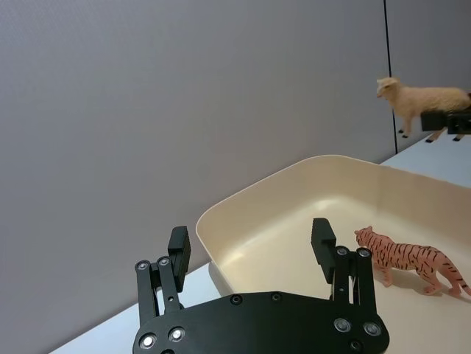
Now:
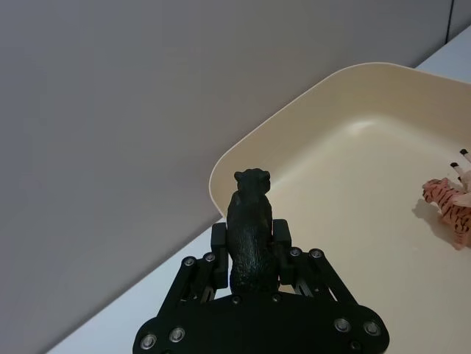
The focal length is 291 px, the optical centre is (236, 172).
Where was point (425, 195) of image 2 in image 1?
[357, 239]
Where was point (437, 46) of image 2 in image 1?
[390, 155]
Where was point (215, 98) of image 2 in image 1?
[210, 161]
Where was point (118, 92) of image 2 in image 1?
[145, 144]
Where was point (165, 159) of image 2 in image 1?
[167, 200]
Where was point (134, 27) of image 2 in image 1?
[164, 107]
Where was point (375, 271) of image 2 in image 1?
hidden
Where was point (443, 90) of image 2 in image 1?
[377, 172]
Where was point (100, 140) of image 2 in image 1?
[125, 174]
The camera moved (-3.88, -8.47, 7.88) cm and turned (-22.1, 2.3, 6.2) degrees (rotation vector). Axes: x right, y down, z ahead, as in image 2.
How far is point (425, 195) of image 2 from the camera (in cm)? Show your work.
In image 1: (357, 239)
Lens distortion: small
Corrected for the turn = (357, 239) rotated by (22.1, -2.3, -6.2) degrees = (343, 113)
Parallax in x = 343 - 425 = -82 px
Pixels from centre = 343 - 236 = 107 px
Depth = (focal length * move right - pixels from centre * move ahead) / parallax = (291 * (-3.88) - 107 * 7.88) / (-82) = (-1129.08 - 843.16) / (-82) = -1972.24 / (-82) = 24.1 cm
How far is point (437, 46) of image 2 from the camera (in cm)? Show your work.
In image 1: (390, 155)
Lens distortion: small
Corrected for the turn = (390, 155) rotated by (22.1, -2.3, -6.2) degrees = (383, 17)
Parallax in x = 383 - 437 = -54 px
Pixels from centre = 383 - 236 = 147 px
Depth = (focal length * move right - pixels from centre * move ahead) / parallax = (291 * (-3.88) - 147 * 7.88) / (-54) = (-1129.08 - 1158.36) / (-54) = -2287.44 / (-54) = 42.4 cm
